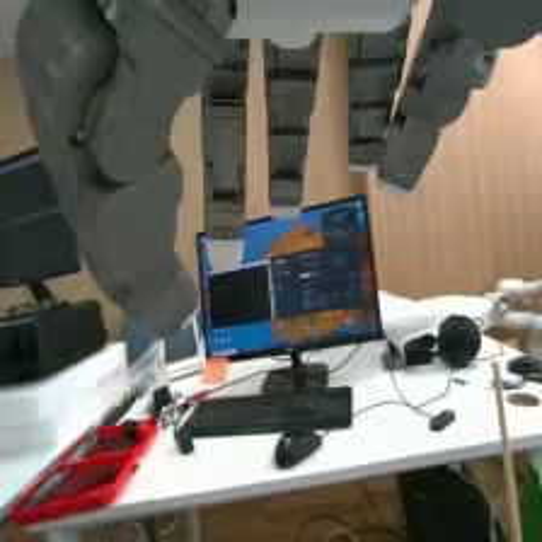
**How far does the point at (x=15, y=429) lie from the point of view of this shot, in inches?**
36.8 in

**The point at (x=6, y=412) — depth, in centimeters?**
92.9 cm

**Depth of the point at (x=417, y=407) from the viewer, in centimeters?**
75.9 cm

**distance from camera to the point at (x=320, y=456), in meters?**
0.669 m

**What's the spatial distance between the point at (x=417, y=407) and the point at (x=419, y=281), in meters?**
1.856 m

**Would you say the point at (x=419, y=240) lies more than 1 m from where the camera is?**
Yep

